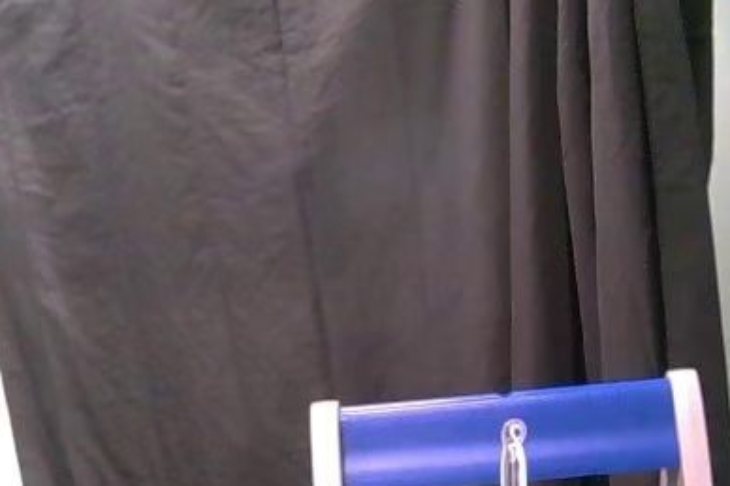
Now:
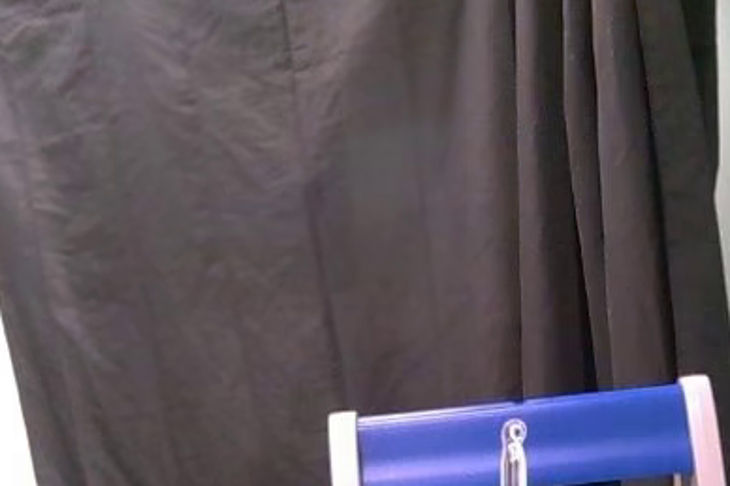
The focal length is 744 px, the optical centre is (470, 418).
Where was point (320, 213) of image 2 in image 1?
[310, 200]
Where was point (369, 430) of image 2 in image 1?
[352, 420]
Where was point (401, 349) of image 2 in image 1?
[390, 339]
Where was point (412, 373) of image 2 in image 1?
[401, 364]
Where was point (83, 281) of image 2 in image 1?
[69, 265]
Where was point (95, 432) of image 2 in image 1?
[79, 418]
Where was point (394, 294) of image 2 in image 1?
[383, 283]
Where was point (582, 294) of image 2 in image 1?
[573, 287]
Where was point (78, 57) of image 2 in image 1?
[65, 36]
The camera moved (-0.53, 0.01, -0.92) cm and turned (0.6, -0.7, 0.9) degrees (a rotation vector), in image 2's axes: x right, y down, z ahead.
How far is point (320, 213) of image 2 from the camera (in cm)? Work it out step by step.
Same point in image 1: (310, 200)
Lens distortion: small
Without the rotation = (310, 200) rotated by (-0.6, 0.7, -0.9) degrees = (317, 211)
Shift in x = 317 − 320 = -3 px, too small to triangulate
Estimated depth ≈ 126.1 cm
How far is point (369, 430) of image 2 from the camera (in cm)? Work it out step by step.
Same point in image 1: (352, 420)
Lens distortion: small
Without the rotation = (352, 420) rotated by (-0.6, 0.7, -0.9) degrees = (361, 430)
Shift in x = 361 − 369 = -8 px, too small to triangulate
Estimated depth ≈ 57.7 cm
